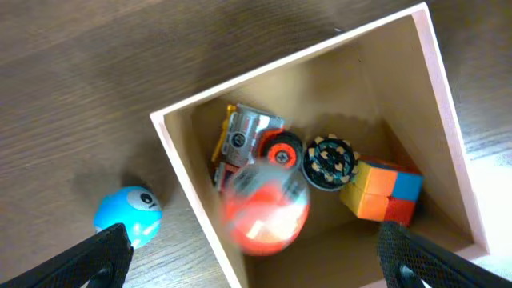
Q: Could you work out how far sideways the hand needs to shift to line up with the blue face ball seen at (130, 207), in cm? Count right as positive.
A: -11.3
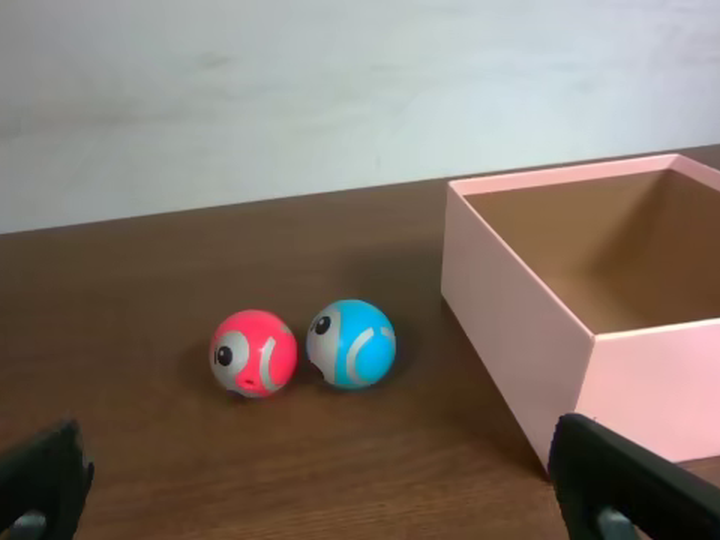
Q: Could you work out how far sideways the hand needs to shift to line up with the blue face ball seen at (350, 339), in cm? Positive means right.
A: 1.6
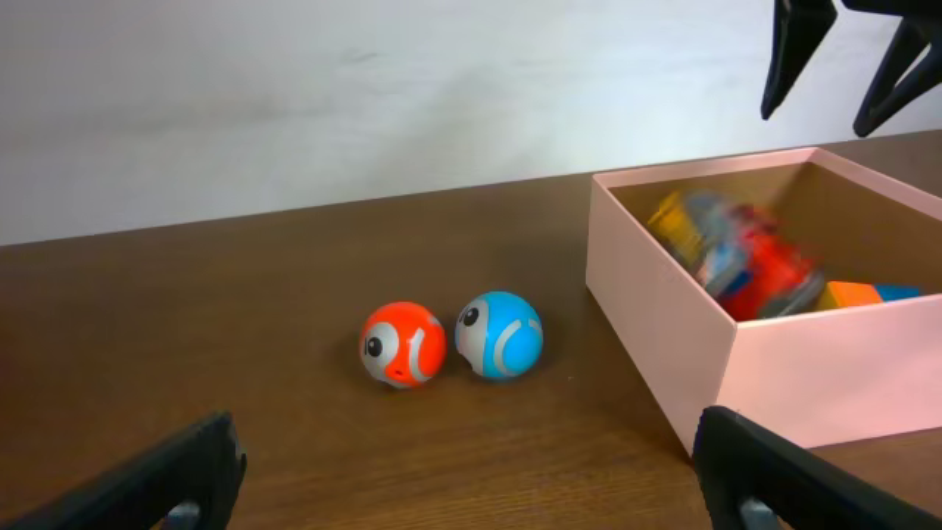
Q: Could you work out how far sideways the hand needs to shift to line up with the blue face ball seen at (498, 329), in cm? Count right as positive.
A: 1.6
